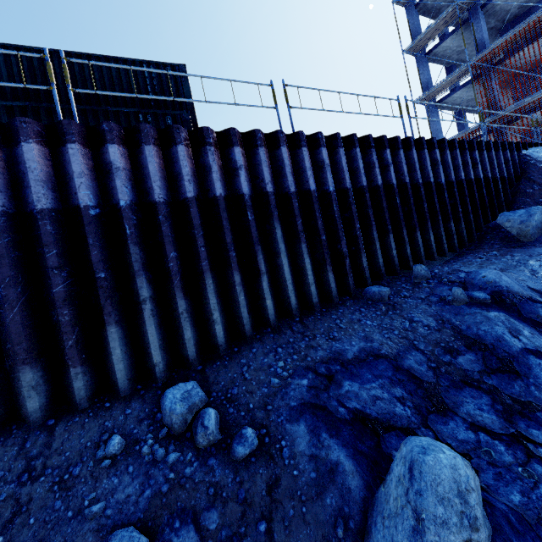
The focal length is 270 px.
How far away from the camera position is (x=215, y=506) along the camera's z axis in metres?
2.77

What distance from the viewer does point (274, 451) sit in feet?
10.2

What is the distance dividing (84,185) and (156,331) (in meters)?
2.34

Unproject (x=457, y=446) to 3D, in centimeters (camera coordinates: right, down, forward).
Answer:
(206, 194, 299)

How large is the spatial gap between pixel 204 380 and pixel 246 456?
4.26 feet

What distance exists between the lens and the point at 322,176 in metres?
5.83

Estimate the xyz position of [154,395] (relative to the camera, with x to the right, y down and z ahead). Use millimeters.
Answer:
(-1668, 1789, 3881)

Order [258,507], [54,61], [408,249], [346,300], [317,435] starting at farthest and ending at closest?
[54,61]
[408,249]
[346,300]
[317,435]
[258,507]

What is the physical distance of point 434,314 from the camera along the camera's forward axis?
15.8 ft

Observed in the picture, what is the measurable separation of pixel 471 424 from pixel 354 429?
1.37m

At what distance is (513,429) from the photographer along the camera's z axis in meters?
3.05

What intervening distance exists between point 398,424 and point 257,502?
5.96 feet

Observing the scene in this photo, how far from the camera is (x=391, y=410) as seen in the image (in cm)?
341

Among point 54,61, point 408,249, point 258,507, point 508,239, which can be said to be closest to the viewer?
point 258,507

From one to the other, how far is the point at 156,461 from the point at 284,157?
5.23m

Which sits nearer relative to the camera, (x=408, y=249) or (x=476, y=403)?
(x=476, y=403)

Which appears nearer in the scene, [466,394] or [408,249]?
[466,394]

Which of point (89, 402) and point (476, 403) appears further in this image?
point (89, 402)

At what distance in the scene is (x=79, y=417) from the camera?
354cm

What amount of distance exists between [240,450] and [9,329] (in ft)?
10.6

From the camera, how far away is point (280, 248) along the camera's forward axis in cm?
516

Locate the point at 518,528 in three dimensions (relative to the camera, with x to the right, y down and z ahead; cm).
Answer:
(192, 200, 211)

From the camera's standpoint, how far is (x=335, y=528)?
2.48 meters
